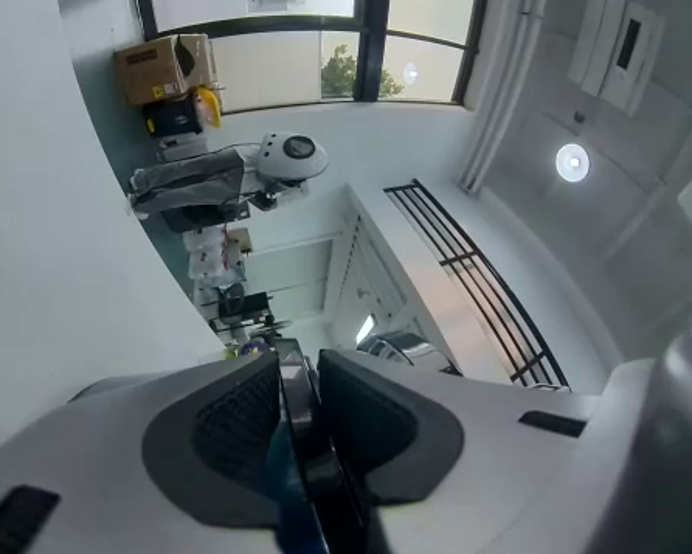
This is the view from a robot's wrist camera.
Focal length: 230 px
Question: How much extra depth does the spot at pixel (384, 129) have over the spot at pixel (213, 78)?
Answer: 1.37 m

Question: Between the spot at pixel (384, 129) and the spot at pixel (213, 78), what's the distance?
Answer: 2.34 m

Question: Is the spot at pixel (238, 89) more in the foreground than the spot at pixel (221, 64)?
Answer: No

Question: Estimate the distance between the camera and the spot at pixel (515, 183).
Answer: 4.13 m

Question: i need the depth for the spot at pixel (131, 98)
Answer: 1.02 m

